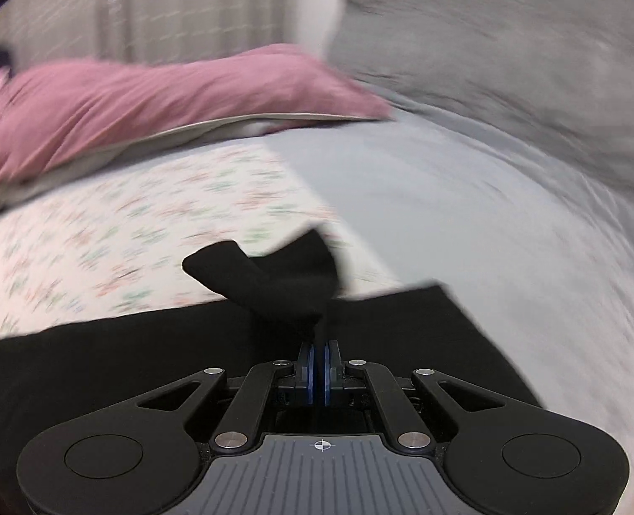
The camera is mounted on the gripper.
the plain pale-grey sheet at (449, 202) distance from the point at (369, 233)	6.5 in.
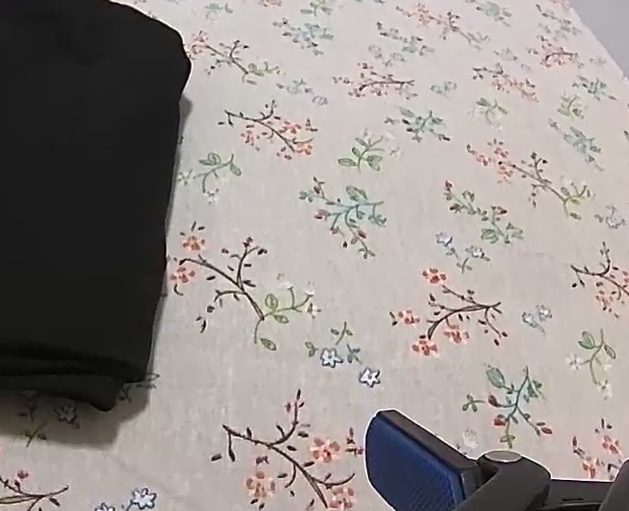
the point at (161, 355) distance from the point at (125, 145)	4.2 in.
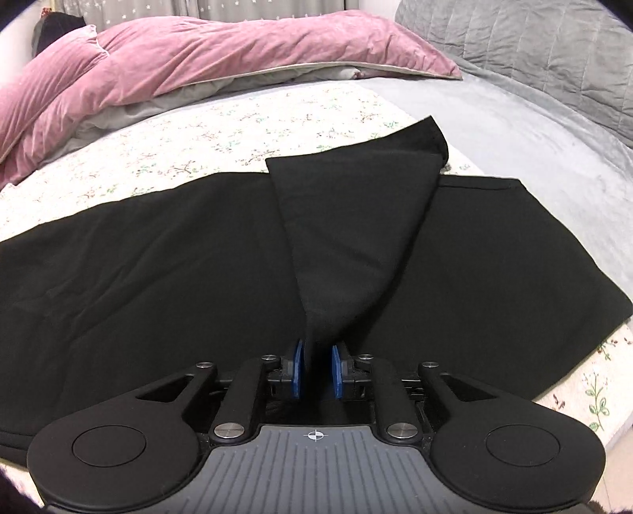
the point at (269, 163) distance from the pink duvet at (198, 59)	21.3 in.
